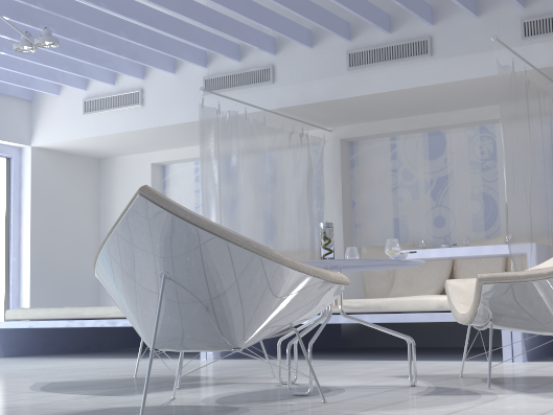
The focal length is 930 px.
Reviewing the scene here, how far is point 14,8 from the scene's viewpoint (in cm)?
666

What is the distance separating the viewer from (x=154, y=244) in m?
3.06

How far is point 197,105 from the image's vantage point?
26.6 ft

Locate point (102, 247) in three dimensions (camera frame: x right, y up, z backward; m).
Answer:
(-0.60, -0.14, -3.22)

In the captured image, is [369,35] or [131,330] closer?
[369,35]

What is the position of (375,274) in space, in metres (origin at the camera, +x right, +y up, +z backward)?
(0.86, -0.58, -8.06)

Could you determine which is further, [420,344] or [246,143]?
[420,344]

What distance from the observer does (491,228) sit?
789 cm

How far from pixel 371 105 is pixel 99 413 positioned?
4880 mm

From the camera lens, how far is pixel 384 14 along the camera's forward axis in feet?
23.3

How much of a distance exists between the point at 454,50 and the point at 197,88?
237cm

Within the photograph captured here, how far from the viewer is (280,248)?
300 inches

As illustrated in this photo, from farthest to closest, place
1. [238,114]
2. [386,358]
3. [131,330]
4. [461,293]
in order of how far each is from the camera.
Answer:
[131,330]
[238,114]
[386,358]
[461,293]

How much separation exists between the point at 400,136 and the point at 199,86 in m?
1.87

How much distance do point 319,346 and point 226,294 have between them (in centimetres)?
495

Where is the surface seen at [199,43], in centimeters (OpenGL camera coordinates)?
(-62, 131, -740)

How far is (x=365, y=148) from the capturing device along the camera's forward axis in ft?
28.1

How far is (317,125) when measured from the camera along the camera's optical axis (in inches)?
328

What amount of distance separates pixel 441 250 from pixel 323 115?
6.37 feet

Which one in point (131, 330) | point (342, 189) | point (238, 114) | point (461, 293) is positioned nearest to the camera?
point (461, 293)

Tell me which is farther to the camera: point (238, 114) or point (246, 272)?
point (238, 114)

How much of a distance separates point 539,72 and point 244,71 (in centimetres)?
252

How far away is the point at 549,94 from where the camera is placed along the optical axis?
6.69 metres
